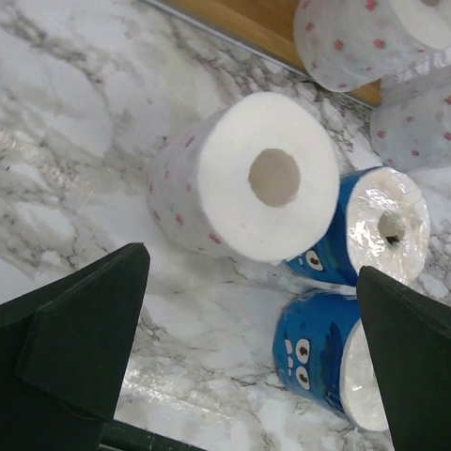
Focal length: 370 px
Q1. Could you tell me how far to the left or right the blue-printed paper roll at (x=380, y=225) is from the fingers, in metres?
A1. It's 0.107 metres right.

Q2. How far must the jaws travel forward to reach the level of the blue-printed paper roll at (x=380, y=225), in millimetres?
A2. About 125 millimetres, forward only.

